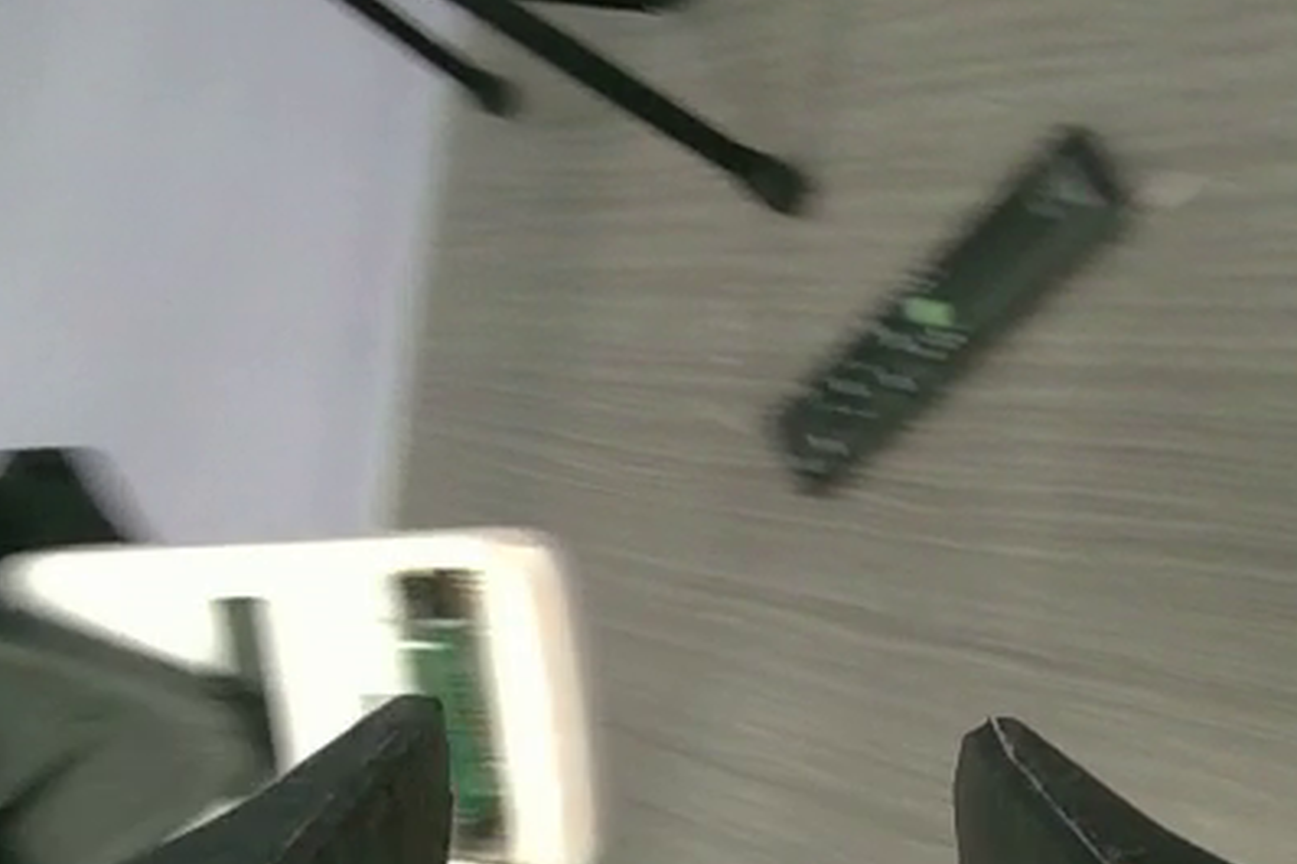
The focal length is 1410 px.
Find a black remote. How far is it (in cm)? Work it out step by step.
Location: (1050, 223)
Edge pixels: (792, 467), (1110, 162)
Size in pixels = sqrt((1110 - 792)^2 + (467 - 162)^2) = 441 px
Real size: about 14.9 cm
Depth = focal length * real size / size in pixels = 1410 * 14.9 / 441 = 47.6 cm
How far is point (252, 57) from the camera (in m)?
0.732
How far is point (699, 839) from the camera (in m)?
0.548
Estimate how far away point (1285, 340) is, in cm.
39.2
